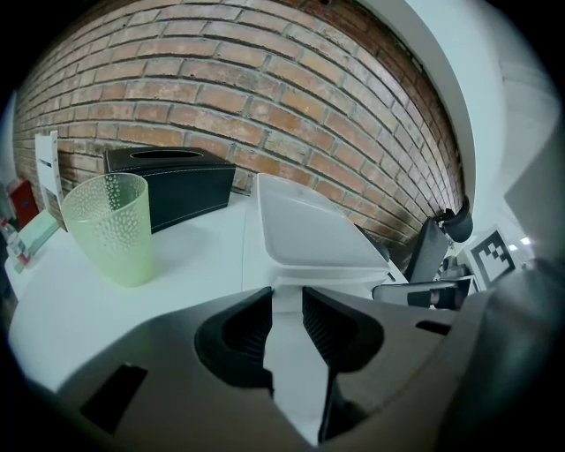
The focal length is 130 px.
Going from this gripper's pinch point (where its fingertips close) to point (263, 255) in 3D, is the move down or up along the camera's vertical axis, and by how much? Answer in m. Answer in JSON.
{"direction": "up", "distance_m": 0.024}

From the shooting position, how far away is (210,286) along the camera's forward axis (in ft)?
0.43

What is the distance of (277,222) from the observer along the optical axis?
0.14m

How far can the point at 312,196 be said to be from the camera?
11.25 inches

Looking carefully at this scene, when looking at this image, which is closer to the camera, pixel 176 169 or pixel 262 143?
pixel 176 169

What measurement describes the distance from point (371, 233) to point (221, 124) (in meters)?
0.69

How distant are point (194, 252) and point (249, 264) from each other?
0.09 m

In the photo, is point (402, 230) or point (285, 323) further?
point (402, 230)

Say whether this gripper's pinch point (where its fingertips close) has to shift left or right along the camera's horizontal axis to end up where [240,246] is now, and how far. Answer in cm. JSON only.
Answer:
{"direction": "left", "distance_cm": 7.6}

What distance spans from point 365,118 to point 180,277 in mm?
518

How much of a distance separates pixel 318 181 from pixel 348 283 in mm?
311

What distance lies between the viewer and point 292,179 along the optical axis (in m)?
0.36

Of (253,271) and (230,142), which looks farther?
(230,142)

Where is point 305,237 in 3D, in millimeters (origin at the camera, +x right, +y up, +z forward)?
(24, -16, 142)

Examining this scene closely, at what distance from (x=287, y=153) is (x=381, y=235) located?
2.006 ft

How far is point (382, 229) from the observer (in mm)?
561

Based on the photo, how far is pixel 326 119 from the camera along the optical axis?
0.28m

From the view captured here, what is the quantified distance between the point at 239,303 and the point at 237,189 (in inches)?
12.73

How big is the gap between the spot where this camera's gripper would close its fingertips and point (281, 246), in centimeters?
3.5

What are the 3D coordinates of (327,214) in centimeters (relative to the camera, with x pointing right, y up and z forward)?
(8.0, 1.5, 23.5)

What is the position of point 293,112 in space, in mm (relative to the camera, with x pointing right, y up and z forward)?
(22, 260, 257)

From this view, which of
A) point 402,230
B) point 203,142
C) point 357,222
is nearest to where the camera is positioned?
point 203,142

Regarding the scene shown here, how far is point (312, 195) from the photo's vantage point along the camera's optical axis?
0.962ft

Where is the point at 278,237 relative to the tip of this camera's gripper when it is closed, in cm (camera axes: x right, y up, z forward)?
(-1.3, 4.0, 1.3)

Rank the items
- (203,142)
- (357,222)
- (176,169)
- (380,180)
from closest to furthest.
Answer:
(176,169) < (203,142) < (380,180) < (357,222)

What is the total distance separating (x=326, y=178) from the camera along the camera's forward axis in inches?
14.57

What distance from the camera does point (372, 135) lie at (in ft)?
1.01
